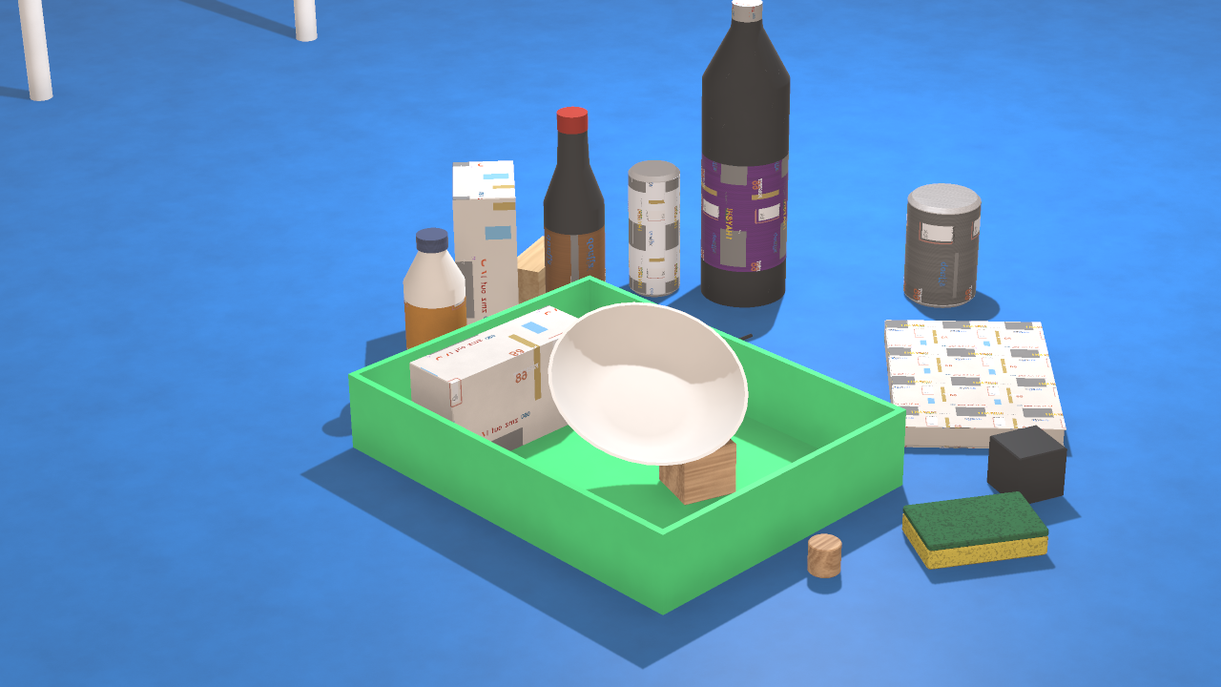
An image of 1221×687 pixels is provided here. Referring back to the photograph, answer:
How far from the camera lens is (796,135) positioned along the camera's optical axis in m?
2.879

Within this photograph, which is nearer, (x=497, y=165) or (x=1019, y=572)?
(x=1019, y=572)

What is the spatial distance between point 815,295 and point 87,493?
0.783 m

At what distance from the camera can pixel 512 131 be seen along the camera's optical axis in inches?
114.21

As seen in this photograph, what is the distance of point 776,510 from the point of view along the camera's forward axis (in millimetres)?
1993

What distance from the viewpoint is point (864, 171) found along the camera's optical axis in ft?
9.098

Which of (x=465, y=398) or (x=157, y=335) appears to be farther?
(x=157, y=335)

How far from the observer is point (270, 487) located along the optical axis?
2.123m

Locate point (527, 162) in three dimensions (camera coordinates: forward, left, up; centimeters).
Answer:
(280.9, 9.8, 21.2)

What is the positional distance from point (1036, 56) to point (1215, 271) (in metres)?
0.683

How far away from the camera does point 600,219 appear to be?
7.673 ft

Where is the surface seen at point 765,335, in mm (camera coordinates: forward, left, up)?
(2387, -155, 8)

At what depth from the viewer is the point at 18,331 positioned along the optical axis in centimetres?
241.4

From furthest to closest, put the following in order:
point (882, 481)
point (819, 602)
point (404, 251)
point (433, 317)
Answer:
1. point (404, 251)
2. point (433, 317)
3. point (882, 481)
4. point (819, 602)

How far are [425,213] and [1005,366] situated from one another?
728 mm

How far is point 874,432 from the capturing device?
6.750 feet

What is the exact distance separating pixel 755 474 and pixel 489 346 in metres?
0.265
